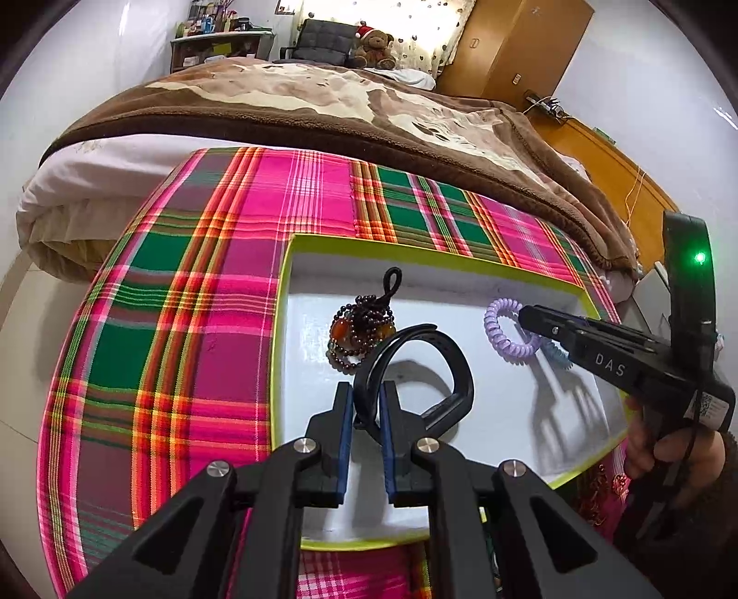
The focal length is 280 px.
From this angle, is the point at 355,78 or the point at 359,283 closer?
the point at 359,283

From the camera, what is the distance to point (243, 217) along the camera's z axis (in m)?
0.192

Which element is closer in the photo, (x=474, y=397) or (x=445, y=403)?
(x=445, y=403)

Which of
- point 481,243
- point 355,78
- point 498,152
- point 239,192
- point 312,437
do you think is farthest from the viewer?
point 355,78

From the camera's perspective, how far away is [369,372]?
0.124m

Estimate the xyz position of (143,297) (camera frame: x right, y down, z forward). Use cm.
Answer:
(-13.1, -1.2, 13.1)

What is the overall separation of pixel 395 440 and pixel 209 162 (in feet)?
0.957

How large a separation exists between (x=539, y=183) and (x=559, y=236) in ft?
2.150

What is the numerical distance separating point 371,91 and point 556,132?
1264mm

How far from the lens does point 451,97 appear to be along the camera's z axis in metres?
1.350

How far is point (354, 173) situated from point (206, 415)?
0.257 meters

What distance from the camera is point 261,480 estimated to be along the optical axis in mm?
61

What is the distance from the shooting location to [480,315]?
0.649 ft

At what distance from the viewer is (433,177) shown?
0.422 m

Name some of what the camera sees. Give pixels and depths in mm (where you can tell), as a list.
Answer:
- dark beaded bracelet (360, 332)
- brown blanket (323, 106): 568 mm
- black wristband (443, 369): 163 mm
- purple coil hair tie (496, 332)
- light blue coil tie (558, 355)

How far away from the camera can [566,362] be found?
0.640 feet

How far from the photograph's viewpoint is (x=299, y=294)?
6.51 inches

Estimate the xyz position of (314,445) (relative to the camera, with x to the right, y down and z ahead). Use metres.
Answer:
(-0.015, 0.037, 0.076)
